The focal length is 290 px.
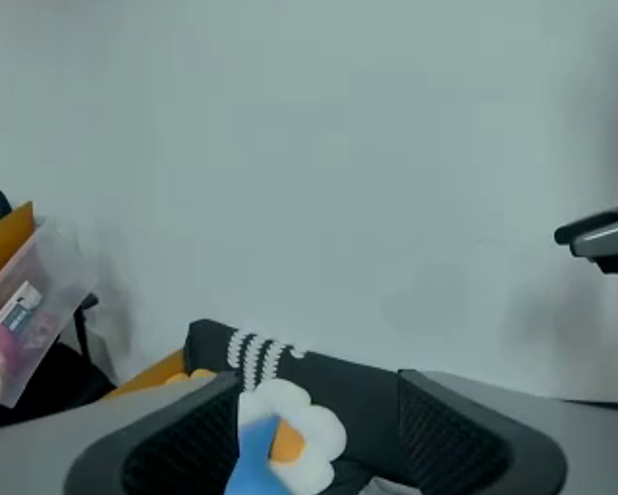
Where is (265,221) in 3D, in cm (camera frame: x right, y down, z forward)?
(-11.5, -6.8, 76.0)

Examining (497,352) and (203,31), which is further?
(203,31)

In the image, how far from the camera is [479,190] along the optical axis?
512 mm

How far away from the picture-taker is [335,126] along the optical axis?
62.5 centimetres

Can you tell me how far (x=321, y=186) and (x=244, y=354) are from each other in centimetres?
54.6

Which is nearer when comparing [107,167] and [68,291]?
[68,291]

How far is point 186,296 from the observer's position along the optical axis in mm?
973

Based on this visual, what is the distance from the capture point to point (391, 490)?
57.3cm

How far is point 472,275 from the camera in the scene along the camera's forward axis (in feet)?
1.840

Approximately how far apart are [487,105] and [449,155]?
0.128 meters

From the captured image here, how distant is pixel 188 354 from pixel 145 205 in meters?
0.536

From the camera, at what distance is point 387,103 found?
0.564m

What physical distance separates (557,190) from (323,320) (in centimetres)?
60.5

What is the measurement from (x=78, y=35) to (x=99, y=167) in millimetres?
667

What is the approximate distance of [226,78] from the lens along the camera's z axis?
2.331ft

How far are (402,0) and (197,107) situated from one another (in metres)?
0.609

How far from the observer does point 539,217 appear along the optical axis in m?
0.470

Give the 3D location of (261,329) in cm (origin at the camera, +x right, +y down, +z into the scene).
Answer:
(-14.2, 24.6, 85.7)

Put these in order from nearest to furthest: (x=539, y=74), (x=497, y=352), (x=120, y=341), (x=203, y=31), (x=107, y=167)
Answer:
(x=539, y=74)
(x=497, y=352)
(x=203, y=31)
(x=107, y=167)
(x=120, y=341)

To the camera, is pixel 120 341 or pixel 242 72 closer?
pixel 242 72

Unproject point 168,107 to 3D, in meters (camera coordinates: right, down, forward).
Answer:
(-0.446, -0.437, 0.816)

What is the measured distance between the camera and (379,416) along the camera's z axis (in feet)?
2.109

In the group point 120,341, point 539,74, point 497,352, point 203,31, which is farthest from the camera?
point 120,341
